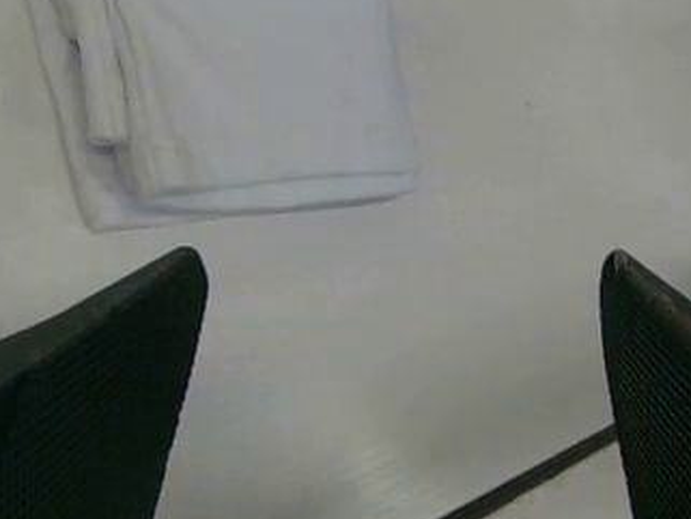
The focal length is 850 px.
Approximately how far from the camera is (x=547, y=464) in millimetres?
459

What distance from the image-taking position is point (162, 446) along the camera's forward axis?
0.449 feet

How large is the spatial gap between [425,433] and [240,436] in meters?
0.099

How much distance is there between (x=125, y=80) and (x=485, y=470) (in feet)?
0.836

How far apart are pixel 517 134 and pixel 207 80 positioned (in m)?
0.190

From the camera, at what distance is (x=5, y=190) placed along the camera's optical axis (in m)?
0.303

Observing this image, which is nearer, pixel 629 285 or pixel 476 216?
pixel 629 285

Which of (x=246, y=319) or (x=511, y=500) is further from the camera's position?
(x=511, y=500)

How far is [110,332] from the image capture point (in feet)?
0.369

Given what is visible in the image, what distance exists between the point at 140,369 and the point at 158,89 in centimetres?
23.1

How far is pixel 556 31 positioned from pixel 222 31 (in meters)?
0.229

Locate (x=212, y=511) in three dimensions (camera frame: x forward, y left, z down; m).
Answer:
(0.343, 0.050, 0.096)

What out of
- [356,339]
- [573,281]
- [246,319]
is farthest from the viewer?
[573,281]

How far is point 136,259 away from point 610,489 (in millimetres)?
302

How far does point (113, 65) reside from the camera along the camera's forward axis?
0.327m

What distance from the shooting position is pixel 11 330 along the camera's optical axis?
0.304m

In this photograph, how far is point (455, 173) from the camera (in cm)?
43.2

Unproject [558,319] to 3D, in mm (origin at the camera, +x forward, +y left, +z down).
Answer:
(474, -120, 34)

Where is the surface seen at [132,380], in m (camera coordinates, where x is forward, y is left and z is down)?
(0.121, 0.029, 0.016)

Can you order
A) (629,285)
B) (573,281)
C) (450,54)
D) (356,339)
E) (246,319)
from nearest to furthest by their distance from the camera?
(629,285) → (246,319) → (356,339) → (450,54) → (573,281)

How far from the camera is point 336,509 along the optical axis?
0.378 m

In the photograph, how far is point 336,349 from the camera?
15.06 inches

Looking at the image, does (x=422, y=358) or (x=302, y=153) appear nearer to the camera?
(x=302, y=153)
